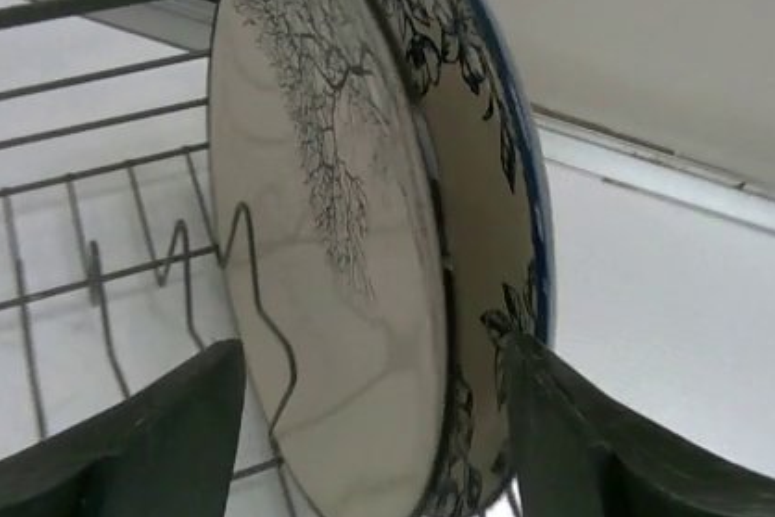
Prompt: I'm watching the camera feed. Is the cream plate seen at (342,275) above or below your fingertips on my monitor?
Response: In the picture, the cream plate seen at (342,275) is above the fingertips.

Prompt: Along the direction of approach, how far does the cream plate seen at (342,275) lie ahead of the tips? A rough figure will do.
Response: Close to 8cm.

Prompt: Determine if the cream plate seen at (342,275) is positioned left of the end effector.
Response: yes

